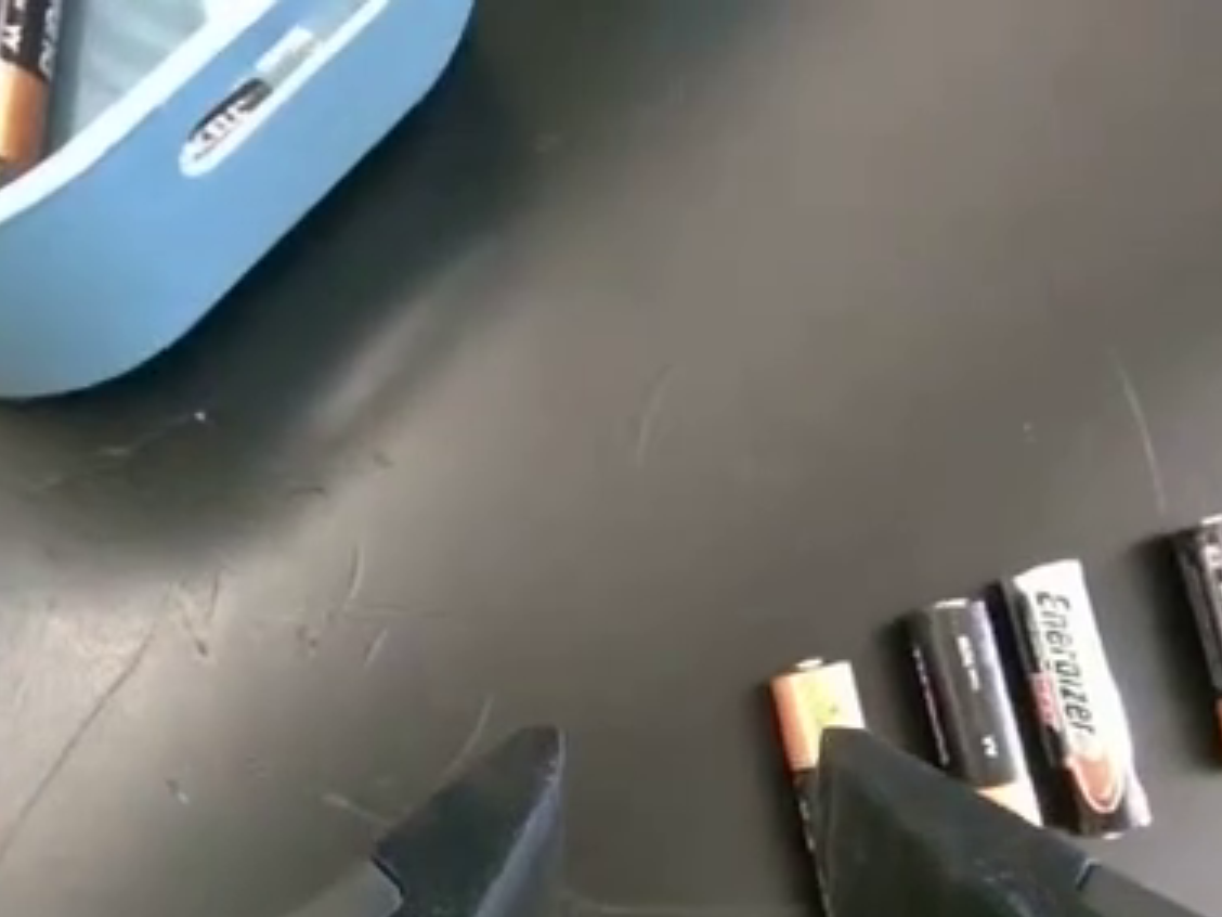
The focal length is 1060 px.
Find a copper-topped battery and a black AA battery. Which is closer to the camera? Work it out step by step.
Copper-topped battery: at (14, 115), depth ≈ 16.1 cm
Black AA battery: at (960, 671), depth ≈ 19.2 cm
Comparison: 16.1 < 19.2
Closer to the camera: copper-topped battery
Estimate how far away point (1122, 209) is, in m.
0.22
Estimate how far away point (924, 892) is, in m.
0.08
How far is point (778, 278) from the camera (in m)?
0.20
